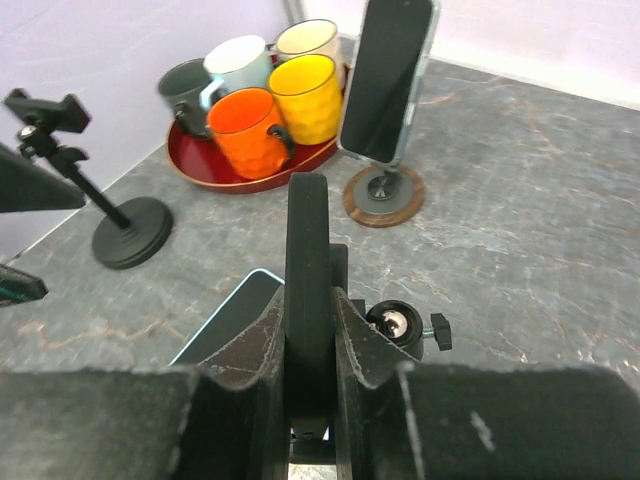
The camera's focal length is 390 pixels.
farther target (the cradle plate at column 307, row 241, the small black clamp stand at column 119, row 235): the small black clamp stand
point column 534, row 77 or point column 350, row 357 in front: point column 350, row 357
nearer the camera, point column 164, row 93 or point column 438, row 188: point column 438, row 188
point column 346, row 201 observed depth: 17.9 inches
point column 62, row 282 distance from lens: 19.9 inches
distance camera to point column 72, row 293: 19.3 inches
